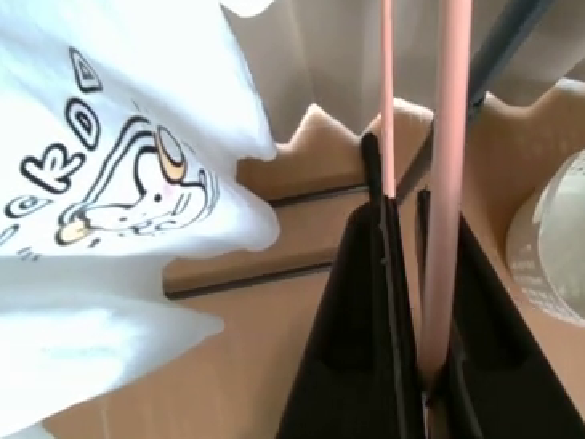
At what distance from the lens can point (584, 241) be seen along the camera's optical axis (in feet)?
3.73

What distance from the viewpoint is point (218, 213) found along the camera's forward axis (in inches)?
24.37

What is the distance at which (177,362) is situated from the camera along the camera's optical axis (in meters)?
1.22

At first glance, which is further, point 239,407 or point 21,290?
point 239,407

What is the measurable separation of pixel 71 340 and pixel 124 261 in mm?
177

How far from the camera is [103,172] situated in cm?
39.9

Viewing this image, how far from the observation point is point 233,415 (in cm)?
119.6

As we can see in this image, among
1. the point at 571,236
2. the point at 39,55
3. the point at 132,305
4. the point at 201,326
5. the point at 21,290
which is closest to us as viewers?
the point at 39,55

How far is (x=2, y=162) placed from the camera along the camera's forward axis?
0.32 meters

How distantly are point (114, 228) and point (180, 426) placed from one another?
33.29 inches

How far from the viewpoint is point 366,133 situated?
1.22 meters

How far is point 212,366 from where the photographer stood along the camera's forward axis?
1.22 meters

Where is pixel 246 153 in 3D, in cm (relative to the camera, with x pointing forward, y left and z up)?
(89.0, 7.3, 10.9)

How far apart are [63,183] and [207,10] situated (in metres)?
0.23

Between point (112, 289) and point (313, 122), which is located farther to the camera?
point (313, 122)

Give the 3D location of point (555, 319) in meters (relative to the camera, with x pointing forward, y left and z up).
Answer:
(1.140, -0.610, -0.233)

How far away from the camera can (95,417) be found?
1228 millimetres

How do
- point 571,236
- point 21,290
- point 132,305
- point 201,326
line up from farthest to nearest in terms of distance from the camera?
1. point 571,236
2. point 201,326
3. point 132,305
4. point 21,290

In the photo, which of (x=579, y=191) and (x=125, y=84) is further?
(x=579, y=191)

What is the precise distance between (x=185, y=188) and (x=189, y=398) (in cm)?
82.5

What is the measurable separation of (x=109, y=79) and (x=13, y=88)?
118mm

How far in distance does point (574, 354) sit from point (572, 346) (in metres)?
0.02

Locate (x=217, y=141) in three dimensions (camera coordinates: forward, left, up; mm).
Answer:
(779, 104, 111)
